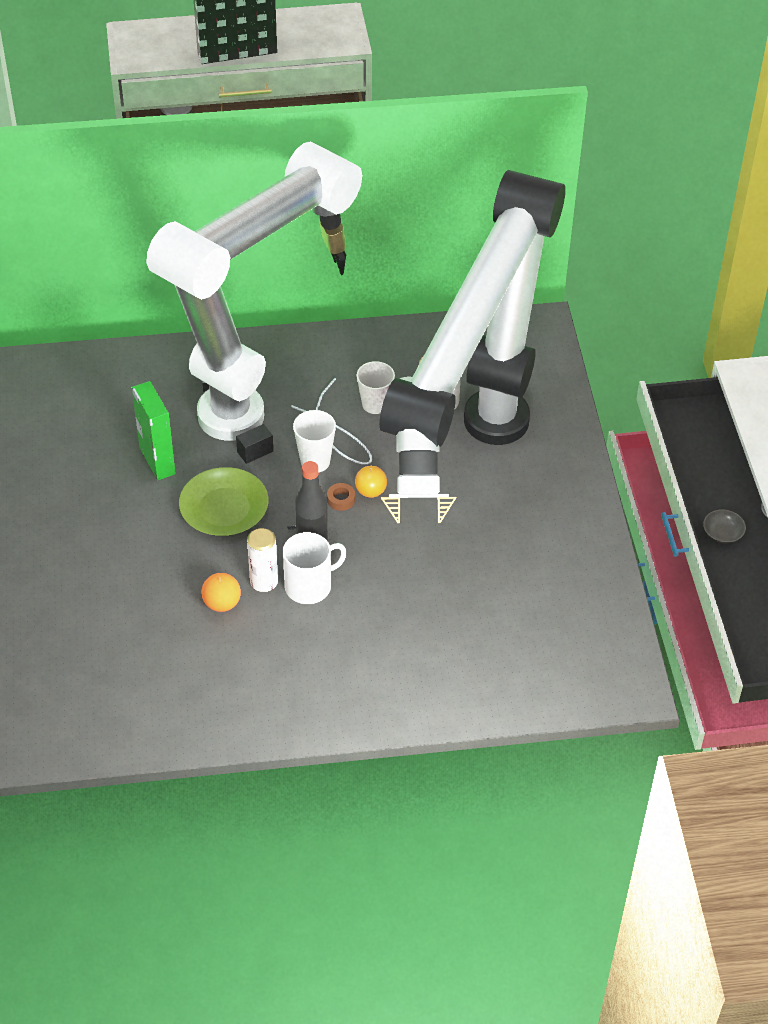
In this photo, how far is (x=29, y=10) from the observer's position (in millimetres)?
5889

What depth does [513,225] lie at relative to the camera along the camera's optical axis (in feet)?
11.542

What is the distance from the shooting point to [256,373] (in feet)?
12.379

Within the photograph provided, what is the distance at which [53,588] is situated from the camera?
3.610 metres

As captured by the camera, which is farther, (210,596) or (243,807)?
(243,807)

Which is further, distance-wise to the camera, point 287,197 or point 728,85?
point 728,85

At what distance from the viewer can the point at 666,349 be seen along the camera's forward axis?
4.985 meters

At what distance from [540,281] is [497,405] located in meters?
0.484

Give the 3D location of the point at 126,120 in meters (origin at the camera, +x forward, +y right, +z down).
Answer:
(3.711, -0.501, -0.762)

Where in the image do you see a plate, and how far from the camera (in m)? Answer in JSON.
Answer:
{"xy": [223, 501], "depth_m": 3.746}

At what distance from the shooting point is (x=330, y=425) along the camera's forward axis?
148.29 inches

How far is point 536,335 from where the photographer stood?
4.056 m

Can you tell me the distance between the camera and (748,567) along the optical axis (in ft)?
13.427

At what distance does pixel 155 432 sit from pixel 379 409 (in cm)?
48.6

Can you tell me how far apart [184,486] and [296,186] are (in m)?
0.625

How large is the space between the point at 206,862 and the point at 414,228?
1402 mm

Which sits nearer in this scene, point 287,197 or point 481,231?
point 287,197

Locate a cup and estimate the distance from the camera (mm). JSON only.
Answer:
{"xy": [315, 437], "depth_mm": 3811}

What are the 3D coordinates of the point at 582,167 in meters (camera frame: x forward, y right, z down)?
(5.446, 0.567, -0.984)
